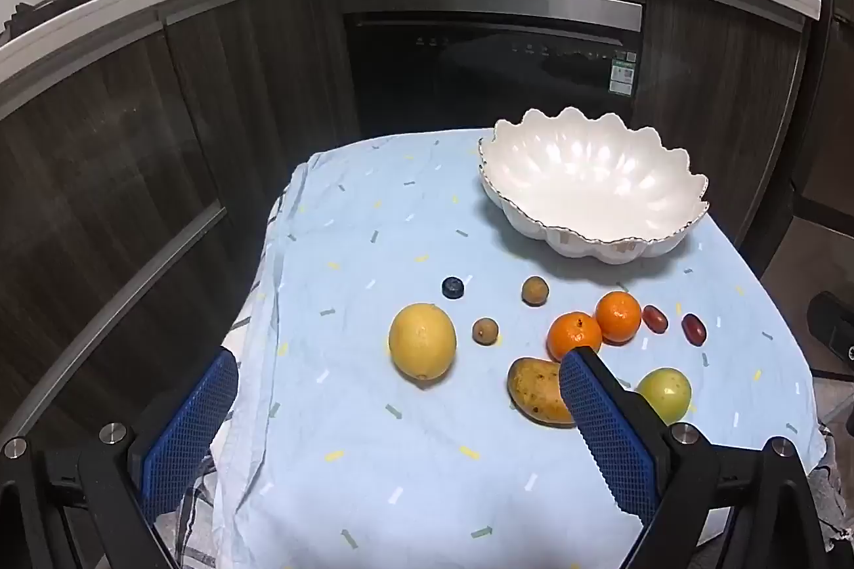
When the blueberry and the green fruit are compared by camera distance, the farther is the blueberry.
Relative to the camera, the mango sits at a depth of 26 centimetres.
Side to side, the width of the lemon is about 5 centimetres.
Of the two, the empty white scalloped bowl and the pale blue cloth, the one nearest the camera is the pale blue cloth.
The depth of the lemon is 29 centimetres.
